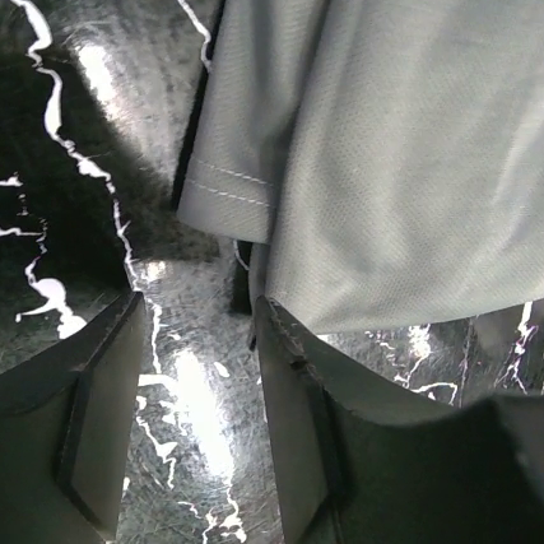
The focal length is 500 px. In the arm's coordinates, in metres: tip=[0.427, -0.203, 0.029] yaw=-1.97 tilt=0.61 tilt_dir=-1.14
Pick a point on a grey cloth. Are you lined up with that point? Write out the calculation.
Grey cloth: pixel (403, 130)
Spot straight below the gripper: (179, 284)
Error right in the picture ≈ 0.057 m
Error up in the picture ≈ 0.051 m
Picture right, in the arm's axes = (cos(yaw), sin(yaw)) = (cos(-1.97), sin(-1.97)) = (-0.389, -0.921)
Picture up, in the arm's axes = (-sin(yaw), cos(yaw)) = (0.921, -0.389)
Move = error right × picture right + error up × picture up = 0.057 × (-0.389, -0.921) + 0.051 × (0.921, -0.389) = (0.025, -0.072) m
Goal = tip + move = (0.427, -0.203) + (0.025, -0.072) = (0.452, -0.275) m
Length of the move = √(0.025² + (-0.072)²) = 0.076 m
Lined up (within 0.02 m)? 0.076 ≥ 0.02, so no
